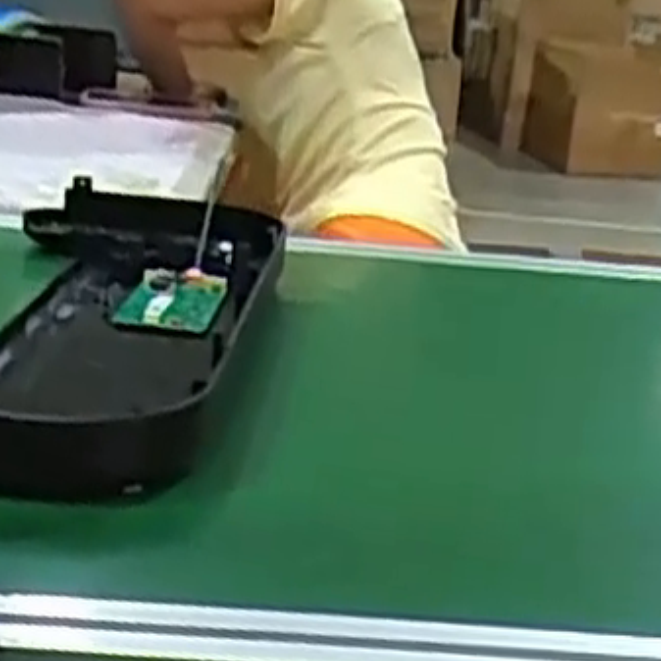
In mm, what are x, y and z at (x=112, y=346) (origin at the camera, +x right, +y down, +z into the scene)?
(-134, 10, 808)

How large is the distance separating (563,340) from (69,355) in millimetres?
537

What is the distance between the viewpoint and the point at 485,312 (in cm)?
114.0

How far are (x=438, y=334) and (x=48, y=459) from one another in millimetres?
623

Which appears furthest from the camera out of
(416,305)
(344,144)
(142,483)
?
(344,144)

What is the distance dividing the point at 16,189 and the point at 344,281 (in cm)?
29.4

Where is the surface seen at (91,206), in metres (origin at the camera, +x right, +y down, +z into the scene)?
(-0.182, -0.093, 1.004)

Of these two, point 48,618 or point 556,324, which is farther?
point 556,324

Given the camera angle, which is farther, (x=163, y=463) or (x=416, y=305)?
(x=416, y=305)

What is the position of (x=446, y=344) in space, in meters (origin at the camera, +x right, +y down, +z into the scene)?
(0.104, 0.013, 1.180)

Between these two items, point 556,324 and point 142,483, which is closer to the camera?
point 142,483

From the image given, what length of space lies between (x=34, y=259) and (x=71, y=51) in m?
0.62

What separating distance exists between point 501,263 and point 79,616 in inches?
24.84

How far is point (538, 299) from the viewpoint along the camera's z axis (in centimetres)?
111.7

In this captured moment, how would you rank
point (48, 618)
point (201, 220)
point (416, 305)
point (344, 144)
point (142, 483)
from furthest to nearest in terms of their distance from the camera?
1. point (344, 144)
2. point (416, 305)
3. point (201, 220)
4. point (142, 483)
5. point (48, 618)

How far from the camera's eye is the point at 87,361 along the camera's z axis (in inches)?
30.50

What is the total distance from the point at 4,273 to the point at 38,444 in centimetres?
46.5

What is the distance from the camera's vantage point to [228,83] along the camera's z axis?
166.7 centimetres

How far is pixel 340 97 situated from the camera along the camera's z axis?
1615mm

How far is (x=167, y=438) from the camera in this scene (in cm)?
61.6

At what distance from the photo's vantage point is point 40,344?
0.79 metres

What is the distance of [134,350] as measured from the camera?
814 mm

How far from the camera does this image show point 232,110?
1.72m
